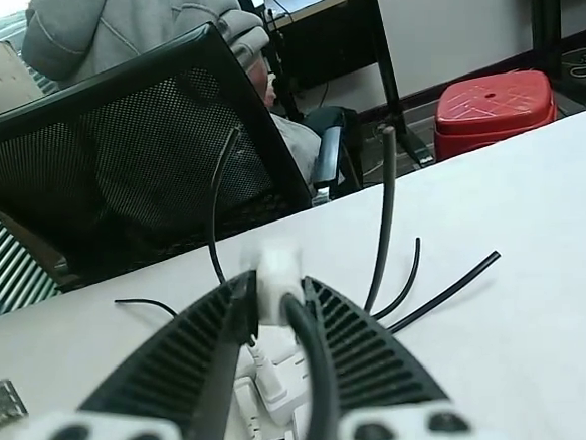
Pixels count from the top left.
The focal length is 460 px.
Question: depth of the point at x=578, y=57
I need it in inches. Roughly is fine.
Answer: 62 inches

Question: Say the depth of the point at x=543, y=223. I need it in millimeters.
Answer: 341 millimeters

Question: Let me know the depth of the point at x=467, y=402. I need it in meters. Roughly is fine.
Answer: 0.26 meters

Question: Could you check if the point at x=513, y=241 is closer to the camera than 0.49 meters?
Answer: yes

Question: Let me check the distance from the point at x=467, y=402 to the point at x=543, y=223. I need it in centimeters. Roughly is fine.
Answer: 15 centimeters

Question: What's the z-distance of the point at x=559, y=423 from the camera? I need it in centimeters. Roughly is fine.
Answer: 23 centimeters

